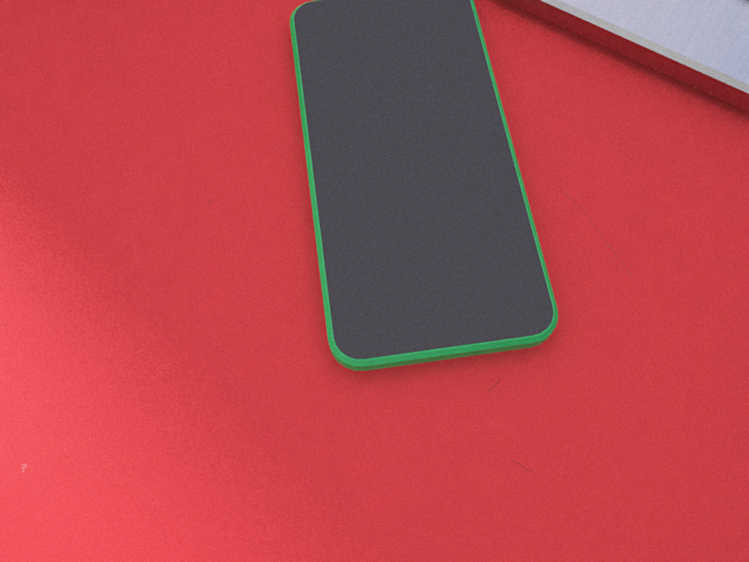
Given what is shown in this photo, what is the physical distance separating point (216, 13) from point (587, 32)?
0.508 ft

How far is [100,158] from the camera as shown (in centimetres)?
25.6

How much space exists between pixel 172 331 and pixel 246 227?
46mm

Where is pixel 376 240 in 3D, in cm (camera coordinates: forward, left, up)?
(23.2, -0.1, 1.4)

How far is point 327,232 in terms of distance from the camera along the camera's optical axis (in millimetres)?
233

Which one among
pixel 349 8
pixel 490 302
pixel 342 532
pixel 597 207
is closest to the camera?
pixel 342 532

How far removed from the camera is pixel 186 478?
0.208 meters

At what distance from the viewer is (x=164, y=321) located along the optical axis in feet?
0.752

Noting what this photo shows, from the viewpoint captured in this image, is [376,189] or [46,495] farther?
[376,189]

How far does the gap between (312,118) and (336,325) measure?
0.276 feet

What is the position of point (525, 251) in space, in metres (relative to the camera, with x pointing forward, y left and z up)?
(0.230, -0.052, 0.010)

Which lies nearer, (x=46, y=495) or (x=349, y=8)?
(x=46, y=495)

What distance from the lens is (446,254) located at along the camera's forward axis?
0.229m

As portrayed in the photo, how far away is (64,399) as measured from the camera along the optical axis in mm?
219

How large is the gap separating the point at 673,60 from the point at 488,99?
73mm

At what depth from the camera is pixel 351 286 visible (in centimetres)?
22.5

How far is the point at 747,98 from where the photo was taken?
0.831ft

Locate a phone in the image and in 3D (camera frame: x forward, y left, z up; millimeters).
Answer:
(414, 186), at (241, -14, 34)
